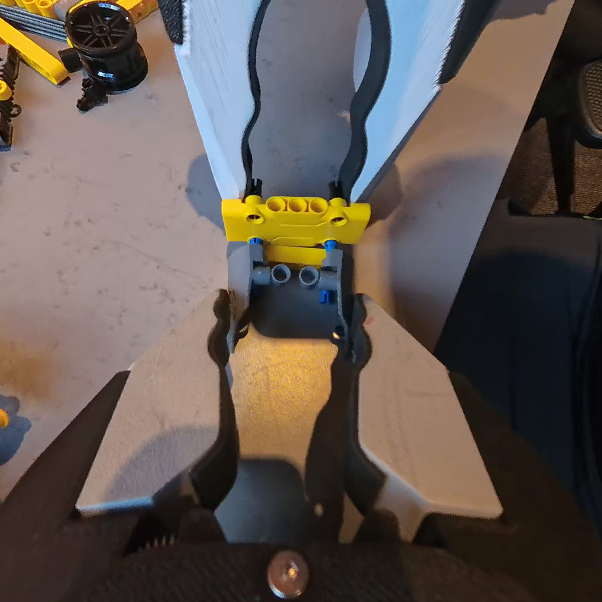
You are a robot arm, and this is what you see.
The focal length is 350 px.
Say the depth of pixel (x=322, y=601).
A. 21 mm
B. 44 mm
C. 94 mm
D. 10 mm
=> B
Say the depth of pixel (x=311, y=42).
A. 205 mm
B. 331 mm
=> A
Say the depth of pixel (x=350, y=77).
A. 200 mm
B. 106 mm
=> A
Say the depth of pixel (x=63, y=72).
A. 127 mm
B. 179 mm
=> B
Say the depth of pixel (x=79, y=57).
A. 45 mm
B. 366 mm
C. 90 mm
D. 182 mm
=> D
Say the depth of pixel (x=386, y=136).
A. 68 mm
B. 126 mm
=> B
